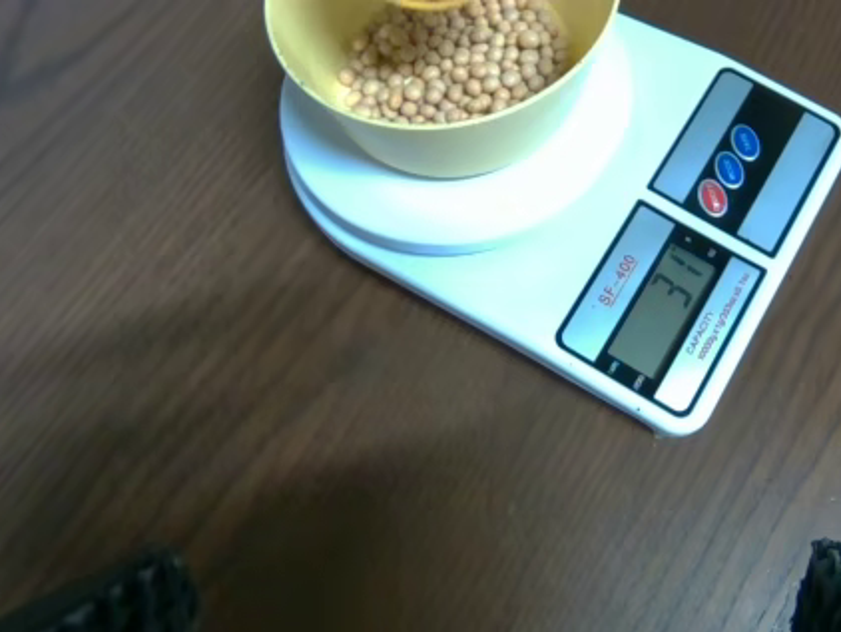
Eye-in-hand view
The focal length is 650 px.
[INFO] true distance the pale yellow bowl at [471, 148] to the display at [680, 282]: 9.2 centimeters
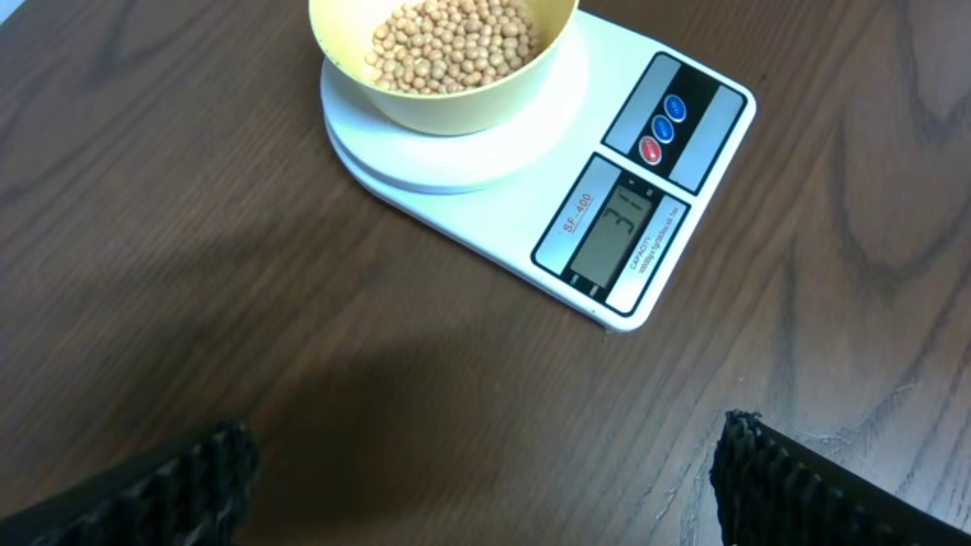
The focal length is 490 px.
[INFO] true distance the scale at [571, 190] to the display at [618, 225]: 2.9 centimeters
